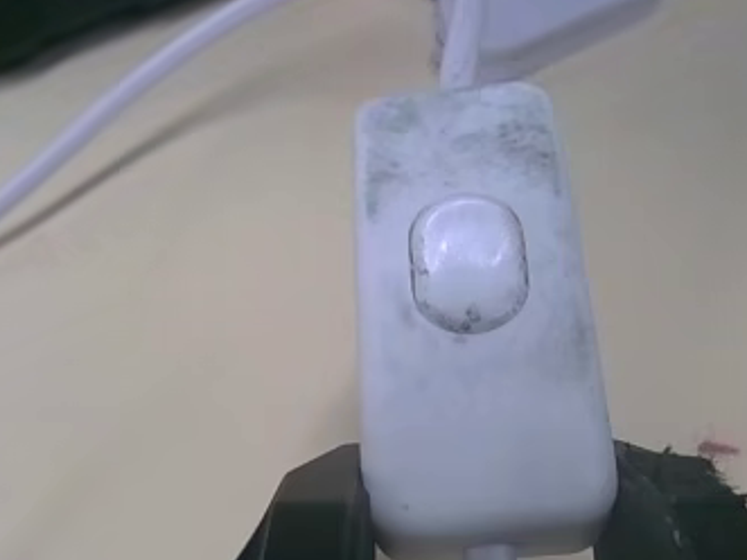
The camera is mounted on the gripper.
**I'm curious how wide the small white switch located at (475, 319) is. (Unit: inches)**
0.4 inches or so.

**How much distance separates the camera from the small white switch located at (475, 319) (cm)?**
About 8.6 centimetres.

